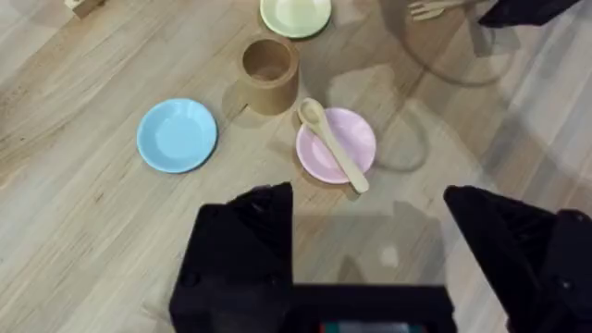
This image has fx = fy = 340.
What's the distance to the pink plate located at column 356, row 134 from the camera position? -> It's 341 mm away.
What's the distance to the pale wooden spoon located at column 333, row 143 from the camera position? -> It's 332 mm away.
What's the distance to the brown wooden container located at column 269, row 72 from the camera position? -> It's 355 mm away.
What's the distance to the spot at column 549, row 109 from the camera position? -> It's 356 mm away.
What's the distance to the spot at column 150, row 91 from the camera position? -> It's 361 mm away.
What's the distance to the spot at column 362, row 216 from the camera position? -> It's 326 mm away.
